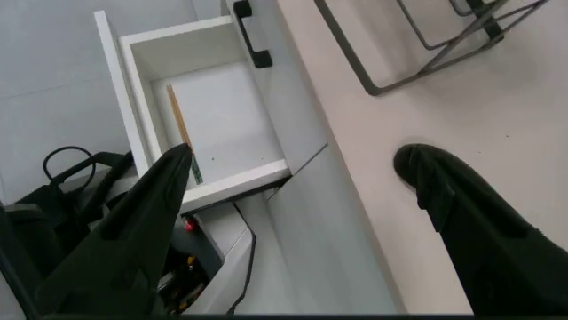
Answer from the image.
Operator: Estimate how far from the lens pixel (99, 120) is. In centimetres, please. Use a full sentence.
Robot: Pixel (99, 120) is at a depth of 95.9 cm.
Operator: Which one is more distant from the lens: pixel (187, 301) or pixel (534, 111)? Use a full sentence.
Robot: Between pixel (187, 301) and pixel (534, 111), the object deeper in the scene is pixel (187, 301).
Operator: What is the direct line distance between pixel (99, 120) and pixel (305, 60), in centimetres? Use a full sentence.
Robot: Measured in 3D, the distance from pixel (99, 120) to pixel (305, 60) is 94.8 cm.
